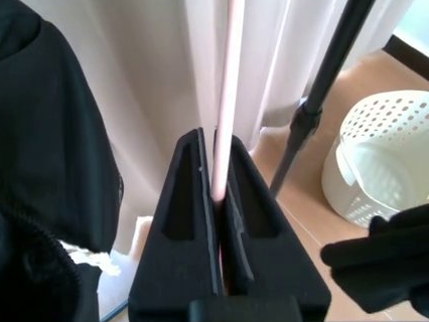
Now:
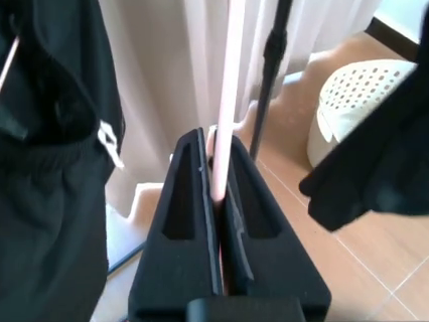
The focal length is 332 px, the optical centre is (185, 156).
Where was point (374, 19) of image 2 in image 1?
[393, 37]
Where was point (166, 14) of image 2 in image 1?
[171, 56]
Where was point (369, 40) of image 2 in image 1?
[386, 58]
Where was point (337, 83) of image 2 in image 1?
[357, 113]
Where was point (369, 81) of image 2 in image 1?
[391, 111]
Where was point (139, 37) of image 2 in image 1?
[140, 78]
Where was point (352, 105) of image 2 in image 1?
[371, 134]
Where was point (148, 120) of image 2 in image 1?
[150, 159]
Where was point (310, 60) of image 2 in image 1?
hidden
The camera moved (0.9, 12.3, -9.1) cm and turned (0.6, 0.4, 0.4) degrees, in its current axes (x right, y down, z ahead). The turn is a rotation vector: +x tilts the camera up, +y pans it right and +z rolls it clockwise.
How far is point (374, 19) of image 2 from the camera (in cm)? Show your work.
Match in image 1: (393, 37)
Lens distortion: small
Without the rotation = (393, 37) rotated by (-0.6, -0.4, -0.4) degrees = (388, 40)
Disparity in y = 40 - 19 = 21 px
Pixels from centre = 40 - 156 = -116 px
Depth = (focal length * move down - pixels from centre * move ahead) / disparity = (332 * 12.3 - (-116) * (-9.1)) / 21 = (4083.6 - 1055.6) / 21 = 3028 / 21 = 144.2 cm
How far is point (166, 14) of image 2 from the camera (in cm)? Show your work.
Match in image 1: (171, 56)
Lens distortion: small
Without the rotation = (171, 56) rotated by (-0.6, -0.4, -0.4) degrees = (168, 60)
Disparity in y = 60 - 14 = 46 px
Pixels from centre = 60 - 156 = -96 px
Depth = (focal length * move down - pixels from centre * move ahead) / disparity = (332 * 12.3 - (-96) * (-9.1)) / 46 = (4083.6 - 873.6) / 46 = 3210 / 46 = 69.8 cm
